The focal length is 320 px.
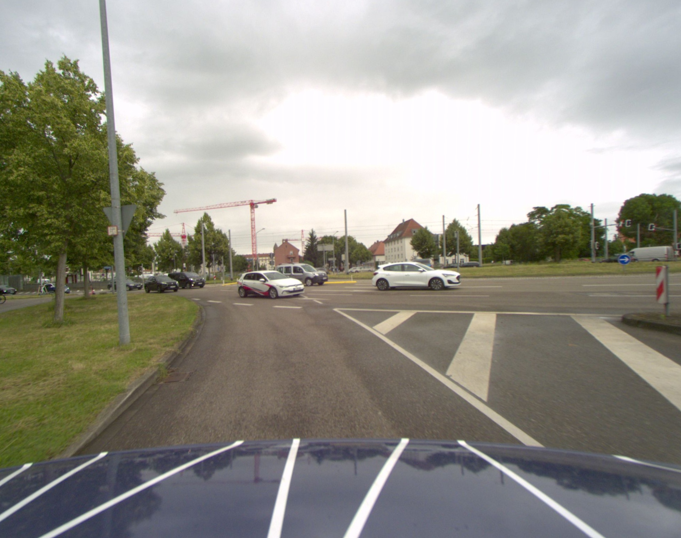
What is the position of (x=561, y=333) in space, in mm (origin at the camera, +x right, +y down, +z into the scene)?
(4449, 1342, 7294)

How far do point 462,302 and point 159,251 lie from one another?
71.1m

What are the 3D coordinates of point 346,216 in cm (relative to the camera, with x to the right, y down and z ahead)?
(35, -682, 4293)

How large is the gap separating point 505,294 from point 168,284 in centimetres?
2653

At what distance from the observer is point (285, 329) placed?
8.52 metres

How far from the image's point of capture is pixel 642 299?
1171cm

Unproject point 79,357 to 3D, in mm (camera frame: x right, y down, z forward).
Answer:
(-5441, 1841, 5941)

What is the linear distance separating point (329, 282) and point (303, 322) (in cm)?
1905

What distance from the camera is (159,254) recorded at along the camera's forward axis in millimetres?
69202

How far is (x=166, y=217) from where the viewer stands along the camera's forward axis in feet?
66.1

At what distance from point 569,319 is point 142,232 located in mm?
21822

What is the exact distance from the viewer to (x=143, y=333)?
27.6 ft

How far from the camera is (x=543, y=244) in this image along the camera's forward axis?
75.9 meters

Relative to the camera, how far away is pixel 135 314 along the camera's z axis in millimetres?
12688

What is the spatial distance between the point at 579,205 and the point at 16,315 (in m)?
97.4

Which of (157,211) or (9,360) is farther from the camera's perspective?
(157,211)

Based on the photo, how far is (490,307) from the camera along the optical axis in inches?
436

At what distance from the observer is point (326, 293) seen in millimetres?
18221

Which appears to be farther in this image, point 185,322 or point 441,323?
point 185,322

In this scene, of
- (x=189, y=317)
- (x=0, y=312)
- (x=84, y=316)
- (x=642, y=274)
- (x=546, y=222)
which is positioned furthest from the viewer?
(x=546, y=222)

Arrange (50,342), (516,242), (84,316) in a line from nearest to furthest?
(50,342), (84,316), (516,242)

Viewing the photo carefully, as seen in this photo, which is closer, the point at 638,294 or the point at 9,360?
the point at 9,360

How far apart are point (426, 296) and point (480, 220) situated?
34.5m
